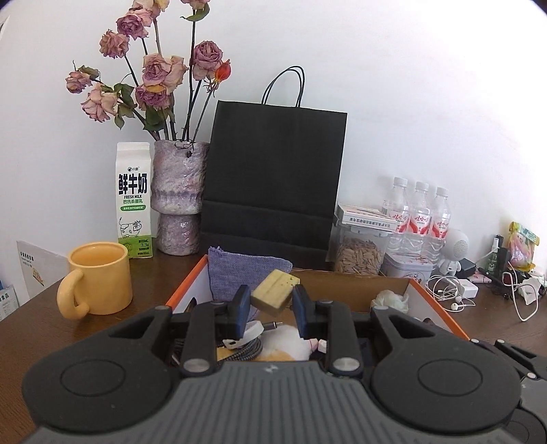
Seen from the camera, point (458, 210) lies at a depth of 555mm.
The range from the camera to point (308, 106) is 529mm.
The range from the camera to point (433, 153) is 528mm.
The distance from the camera to point (471, 99) is 477mm.
Straight-line distance, point (387, 59) to point (458, 210): 435mm.
Measured in 3D, the distance from point (471, 99) to point (225, 92) is 668mm.
Point (433, 153) and point (308, 106) are 332mm apart.
Point (225, 92) sits 531mm from the camera.
